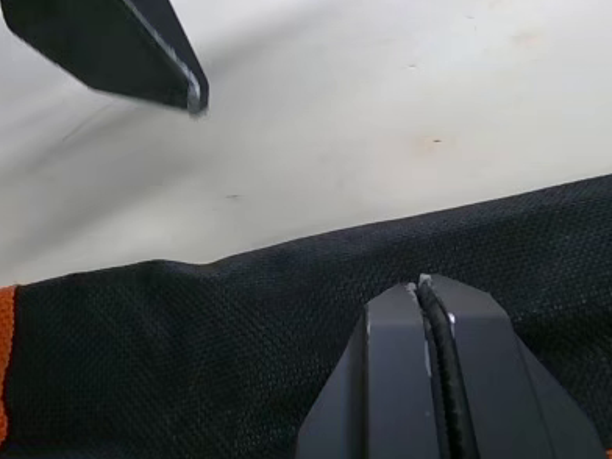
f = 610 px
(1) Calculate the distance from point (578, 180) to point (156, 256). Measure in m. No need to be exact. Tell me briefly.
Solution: 0.09 meters
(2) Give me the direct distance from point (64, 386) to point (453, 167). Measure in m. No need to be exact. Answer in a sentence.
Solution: I get 0.09 meters.
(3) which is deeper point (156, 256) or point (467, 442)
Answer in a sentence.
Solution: Point (156, 256) is the farther one.
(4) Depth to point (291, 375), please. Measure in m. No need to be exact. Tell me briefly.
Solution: About 0.11 meters.
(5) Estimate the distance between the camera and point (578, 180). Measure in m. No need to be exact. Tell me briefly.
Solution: Close to 0.12 meters.
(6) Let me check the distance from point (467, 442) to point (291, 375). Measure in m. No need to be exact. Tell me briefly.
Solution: Close to 0.05 meters.
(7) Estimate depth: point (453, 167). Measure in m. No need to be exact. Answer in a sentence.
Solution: The camera is 0.14 meters from point (453, 167).
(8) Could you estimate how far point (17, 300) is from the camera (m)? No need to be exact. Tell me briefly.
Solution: 0.14 meters from the camera.
